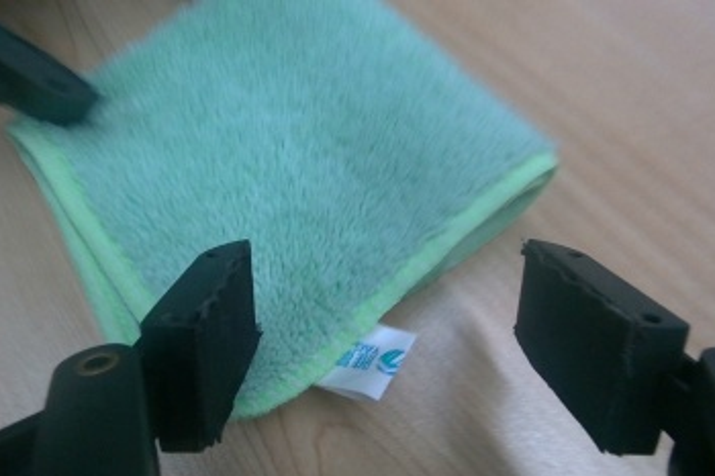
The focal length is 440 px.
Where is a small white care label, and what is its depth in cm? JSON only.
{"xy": [362, 372], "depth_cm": 11.7}
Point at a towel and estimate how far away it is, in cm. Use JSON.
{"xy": [291, 129], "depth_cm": 13.8}
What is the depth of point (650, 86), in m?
0.162
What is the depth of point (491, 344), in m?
0.125
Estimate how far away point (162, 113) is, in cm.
15.1
